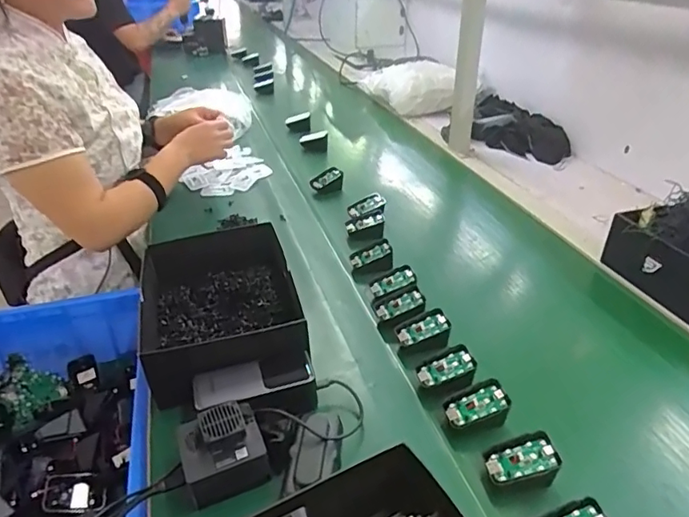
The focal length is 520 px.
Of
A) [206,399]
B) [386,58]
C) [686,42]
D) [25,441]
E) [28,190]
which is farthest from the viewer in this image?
[386,58]

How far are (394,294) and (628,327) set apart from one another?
40.8 centimetres

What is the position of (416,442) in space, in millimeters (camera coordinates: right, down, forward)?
(76, 195, 549)

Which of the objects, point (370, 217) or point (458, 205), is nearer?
point (370, 217)

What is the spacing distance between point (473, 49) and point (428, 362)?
0.789 m

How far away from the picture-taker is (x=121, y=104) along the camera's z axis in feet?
3.402

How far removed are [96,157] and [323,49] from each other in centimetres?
190.6

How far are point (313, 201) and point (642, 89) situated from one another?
81.9 centimetres

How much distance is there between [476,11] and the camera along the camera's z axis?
1.089 m

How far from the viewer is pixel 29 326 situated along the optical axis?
2.798 feet

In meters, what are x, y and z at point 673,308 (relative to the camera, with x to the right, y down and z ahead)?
(0.464, 0.071, 0.734)

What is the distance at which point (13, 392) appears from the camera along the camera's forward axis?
2.775 ft

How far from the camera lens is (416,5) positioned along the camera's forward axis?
2.173 metres

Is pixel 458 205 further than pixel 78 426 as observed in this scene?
Yes

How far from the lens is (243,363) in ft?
1.951

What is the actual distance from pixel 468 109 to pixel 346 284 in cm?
62.0

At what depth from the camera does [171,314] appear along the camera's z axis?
28.71 inches

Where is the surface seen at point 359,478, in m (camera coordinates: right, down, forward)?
(0.013, 0.186, 0.441)

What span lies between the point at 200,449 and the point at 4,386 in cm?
54.1

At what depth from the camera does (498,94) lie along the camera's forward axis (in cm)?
151.5

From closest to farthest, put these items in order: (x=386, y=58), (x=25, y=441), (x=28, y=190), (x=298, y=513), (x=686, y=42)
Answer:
1. (x=298, y=513)
2. (x=25, y=441)
3. (x=28, y=190)
4. (x=686, y=42)
5. (x=386, y=58)

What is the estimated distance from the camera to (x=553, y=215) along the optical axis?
104.2 cm

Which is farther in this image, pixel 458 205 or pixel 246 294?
pixel 458 205
